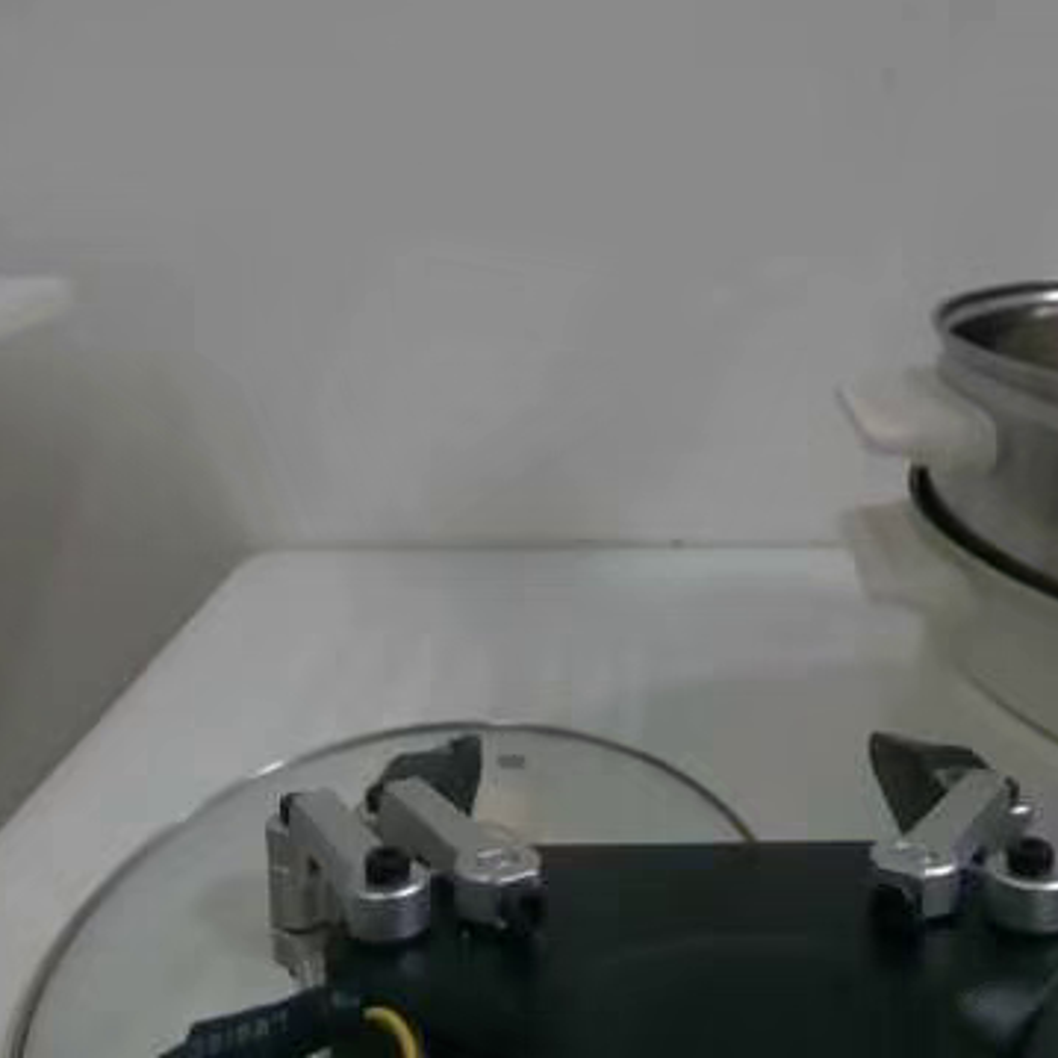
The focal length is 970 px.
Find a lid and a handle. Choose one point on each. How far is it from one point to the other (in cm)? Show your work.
Lid: pixel (157, 962), depth: about 37.2 cm
Handle: pixel (918, 419), depth: about 35.3 cm
Offset across the image: about 35.5 cm
Depth offset = 37.2 - 35.3 = 1.9 cm
Total distance = sqrt(offset across the image^2 + depth offset^2) = sqrt(35.5^2 + 1.9^2) = 35.6 cm
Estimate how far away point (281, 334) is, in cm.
67.1
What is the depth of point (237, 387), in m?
0.684
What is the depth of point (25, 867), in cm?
42.6
